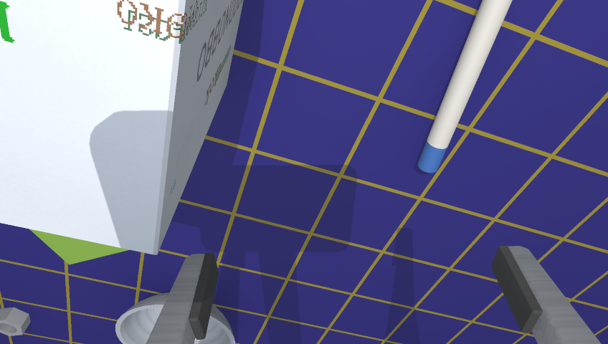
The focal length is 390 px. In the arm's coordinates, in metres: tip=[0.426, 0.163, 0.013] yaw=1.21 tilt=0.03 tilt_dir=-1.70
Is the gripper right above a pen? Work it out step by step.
Pen: pixel (463, 81)
Going straight down, the gripper lands at: (339, 98)
Offset right in the picture ≈ 0.048 m
Offset up in the picture ≈ 0.012 m
Picture right, in the arm's axes = (cos(yaw), sin(yaw)) = (cos(1.21), sin(1.21)) = (0.353, 0.936)
Picture up, in the arm's axes = (-sin(yaw), cos(yaw)) = (-0.936, 0.353)
Move = offset right × picture right + offset up × picture up = 0.048 × (0.353, 0.936) + 0.012 × (-0.936, 0.353) = (0.006, 0.049) m
Target = tip + move = (0.426, 0.163) + (0.006, 0.049) = (0.432, 0.212) m
Length of the move = √(0.006² + 0.049²) = 0.049 m
Lined up (within 0.02 m)? 0.049 ≥ 0.02, so no
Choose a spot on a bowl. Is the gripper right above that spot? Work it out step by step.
Bowl: pixel (146, 319)
Going straight down, the gripper lands at: (339, 98)
Offset right in the picture ≈ -0.129 m
Offset up in the picture ≈ -0.161 m
Picture right, in the arm's axes = (cos(yaw), sin(yaw)) = (cos(1.21), sin(1.21)) = (0.353, 0.936)
Picture up, in the arm's axes = (-sin(yaw), cos(yaw)) = (-0.936, 0.353)
Move = offset right × picture right + offset up × picture up = -0.129 × (0.353, 0.936) + (-0.161) × (-0.936, 0.353) = (0.105, -0.178) m
Target = tip + move = (0.426, 0.163) + (0.105, -0.178) = (0.531, -0.015) m
Length of the move = √(0.105² + (-0.178)²) = 0.207 m
Lined up (within 0.02 m)? 0.207 ≥ 0.02, so no
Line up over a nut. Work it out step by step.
Nut: pixel (13, 321)
Going straight down, the gripper lands at: (339, 98)
Offset right in the picture ≈ -0.223 m
Offset up in the picture ≈ -0.163 m
Picture right, in the arm's axes = (cos(yaw), sin(yaw)) = (cos(1.21), sin(1.21)) = (0.353, 0.936)
Picture up, in the arm's axes = (-sin(yaw), cos(yaw)) = (-0.936, 0.353)
Move = offset right × picture right + offset up × picture up = -0.223 × (0.353, 0.936) + (-0.163) × (-0.936, 0.353) = (0.074, -0.266) m
Target = tip + move = (0.426, 0.163) + (0.074, -0.266) = (0.500, -0.103) m
Length of the move = √(0.074² + (-0.266)²) = 0.276 m
Already lined up (within 0.02 m)? 0.276 ≥ 0.02, so no
